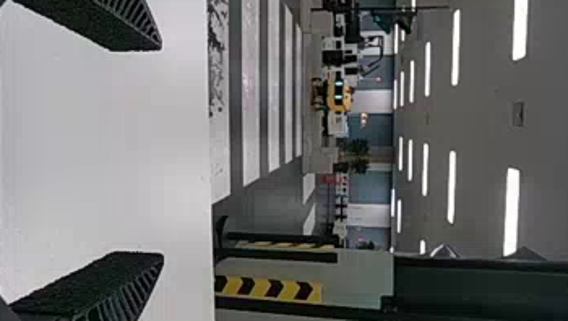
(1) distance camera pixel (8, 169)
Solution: 0.27 meters
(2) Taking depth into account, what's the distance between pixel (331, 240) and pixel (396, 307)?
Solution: 1.20 meters
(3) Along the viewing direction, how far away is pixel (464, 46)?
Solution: 5.39 meters
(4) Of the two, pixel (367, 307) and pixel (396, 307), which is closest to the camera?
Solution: Pixel (396, 307)
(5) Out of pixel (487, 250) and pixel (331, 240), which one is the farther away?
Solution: Pixel (487, 250)
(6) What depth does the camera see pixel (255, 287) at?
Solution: 2.30 meters
